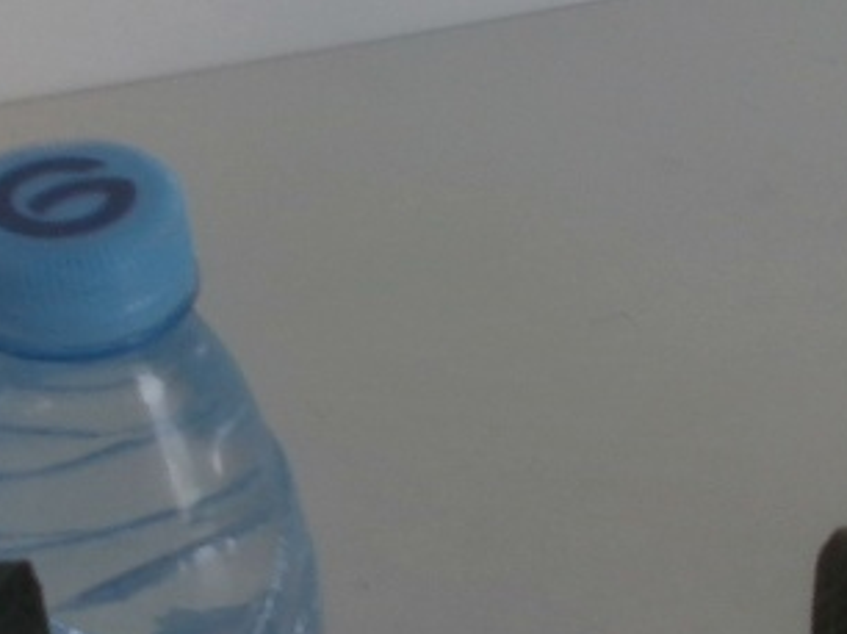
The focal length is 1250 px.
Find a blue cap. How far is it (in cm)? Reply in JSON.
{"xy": [62, 214], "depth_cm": 15.5}
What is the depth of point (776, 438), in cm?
37.8
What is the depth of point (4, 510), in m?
0.19
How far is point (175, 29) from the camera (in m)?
0.53
